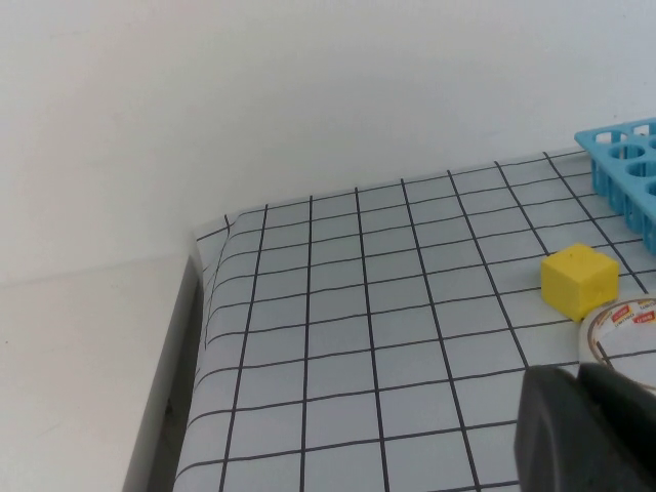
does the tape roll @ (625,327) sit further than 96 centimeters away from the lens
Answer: nope
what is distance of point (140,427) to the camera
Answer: 49.3 centimeters
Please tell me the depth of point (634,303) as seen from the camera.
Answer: 41.6 centimeters
